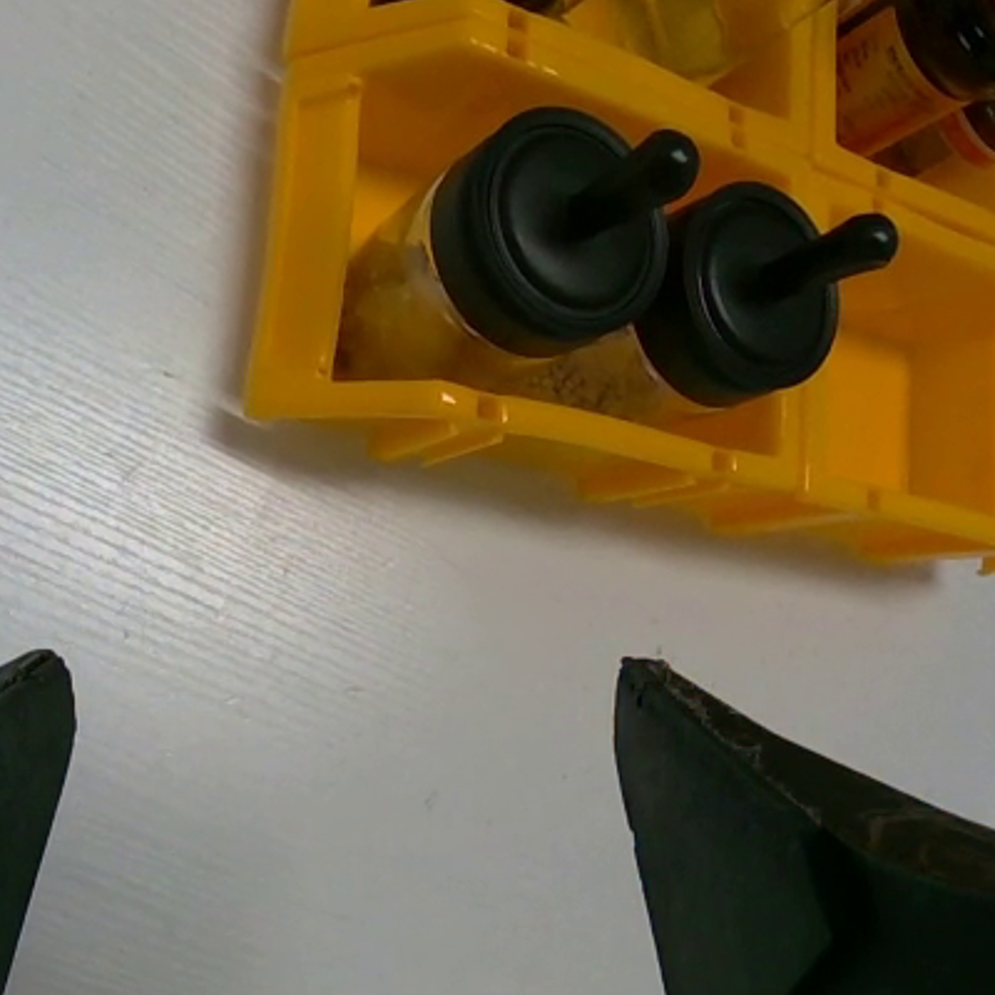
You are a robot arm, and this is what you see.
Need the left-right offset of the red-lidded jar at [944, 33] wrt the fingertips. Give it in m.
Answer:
0.194 metres right
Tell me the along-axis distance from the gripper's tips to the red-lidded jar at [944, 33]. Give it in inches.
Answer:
10.3 inches
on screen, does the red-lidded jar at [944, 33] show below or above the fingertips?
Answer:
above
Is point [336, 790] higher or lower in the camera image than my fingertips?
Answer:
lower
